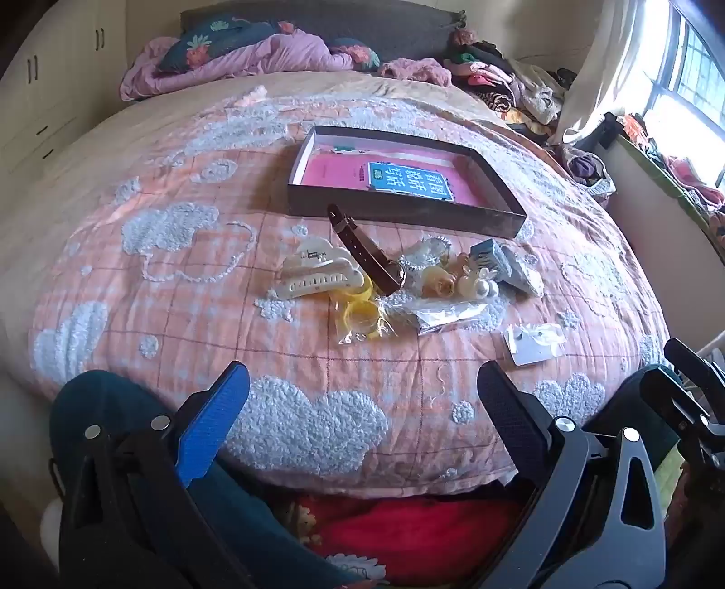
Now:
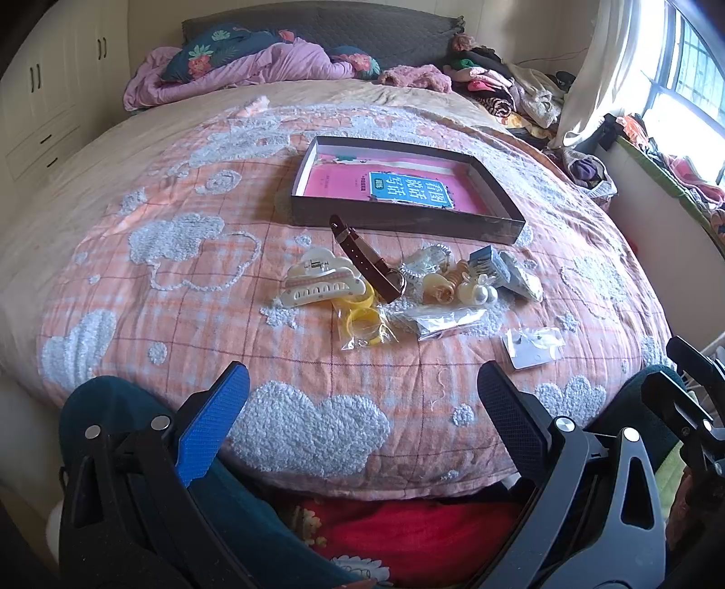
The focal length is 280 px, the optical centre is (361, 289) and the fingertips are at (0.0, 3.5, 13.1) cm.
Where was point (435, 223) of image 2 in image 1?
[435, 215]
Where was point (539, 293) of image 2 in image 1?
[540, 289]
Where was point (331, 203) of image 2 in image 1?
[329, 192]
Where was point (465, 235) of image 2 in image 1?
[465, 228]
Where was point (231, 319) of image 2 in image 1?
[224, 311]
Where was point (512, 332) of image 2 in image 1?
[513, 327]
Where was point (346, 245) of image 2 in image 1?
[345, 236]
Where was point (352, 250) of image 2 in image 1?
[351, 240]
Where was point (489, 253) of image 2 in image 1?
[490, 246]
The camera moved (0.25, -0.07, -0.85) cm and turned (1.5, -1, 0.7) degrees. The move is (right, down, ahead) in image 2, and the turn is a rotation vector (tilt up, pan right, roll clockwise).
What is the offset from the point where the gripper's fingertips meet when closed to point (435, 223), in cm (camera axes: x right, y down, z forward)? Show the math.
Match in image 1: (435, 215)
Lens distortion: small
With the camera's turn undone = (435, 215) rotated by (-1.5, 1, -0.7) degrees = (439, 222)
Disparity in x = 439 − 435 = 4 px, too small to triangulate
Depth by eye ≈ 32.2 cm
Right of the camera ≈ 8.9 cm
Down from the camera ≈ -7.9 cm
Offset = (right, down, depth) − fingertips = (8.9, -7.9, 32.2) − (0.0, 3.5, 13.1) = (8.9, -11.4, 19.1) cm
Between the fingers? no
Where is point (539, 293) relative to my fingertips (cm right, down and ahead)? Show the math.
Match in image 1: (540, 289)
Lens distortion: too large to triangulate
Depth by eye ≈ 28.2 cm
Right of the camera ≈ 20.9 cm
Down from the camera ≈ 0.6 cm
Offset = (right, down, depth) − fingertips = (20.9, 0.6, 28.2) − (0.0, 3.5, 13.1) = (20.9, -2.9, 15.1) cm
Between the fingers? no
